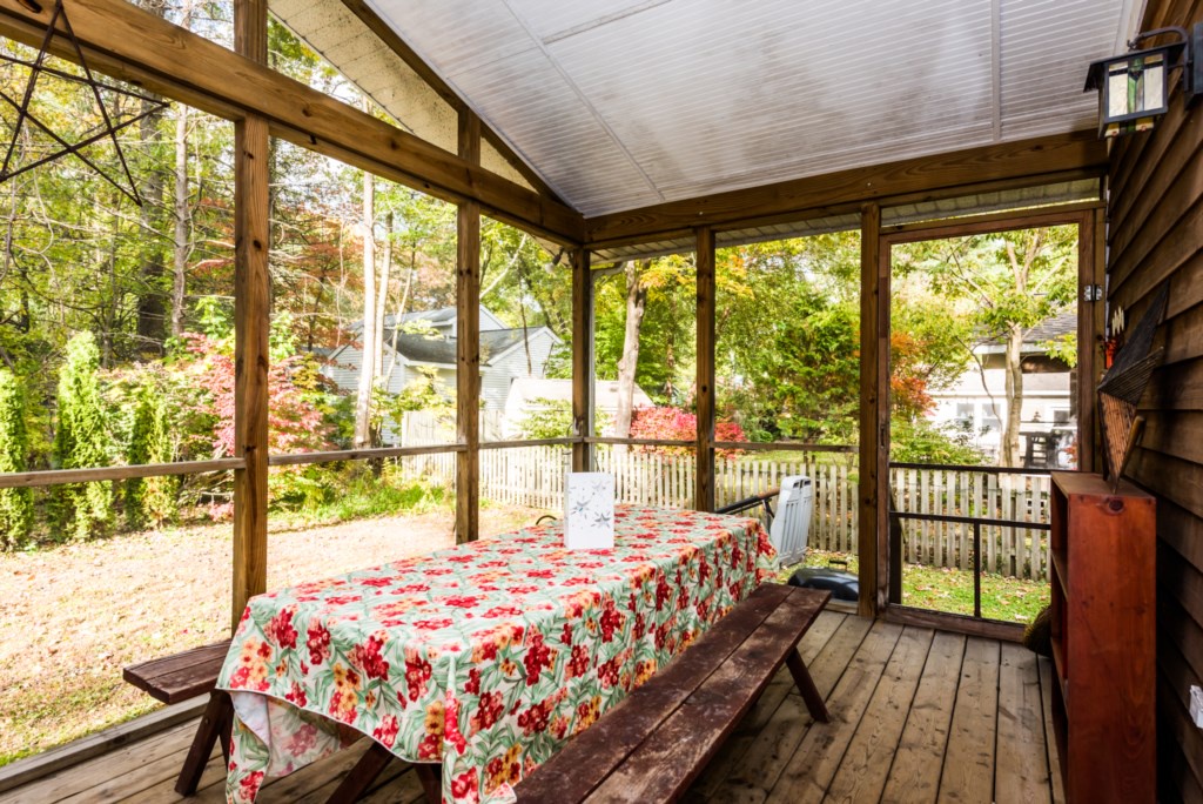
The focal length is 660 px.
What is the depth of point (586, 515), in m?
2.234
